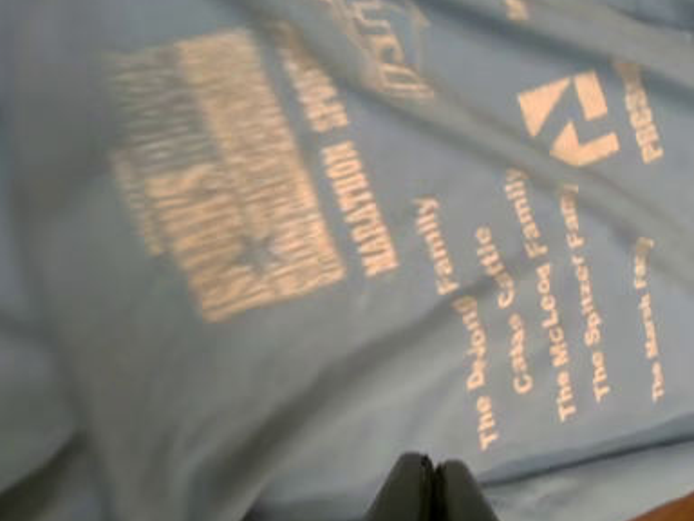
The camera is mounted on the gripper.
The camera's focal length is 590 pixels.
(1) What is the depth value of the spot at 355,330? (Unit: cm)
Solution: approx. 21.4 cm
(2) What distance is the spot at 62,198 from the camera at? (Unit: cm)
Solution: approx. 18.9 cm
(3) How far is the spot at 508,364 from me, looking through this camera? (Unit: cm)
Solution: approx. 23.3 cm
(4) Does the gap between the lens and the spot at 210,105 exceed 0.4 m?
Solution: no
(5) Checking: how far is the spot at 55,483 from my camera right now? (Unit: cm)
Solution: approx. 19.0 cm
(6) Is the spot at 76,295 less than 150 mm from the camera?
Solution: no
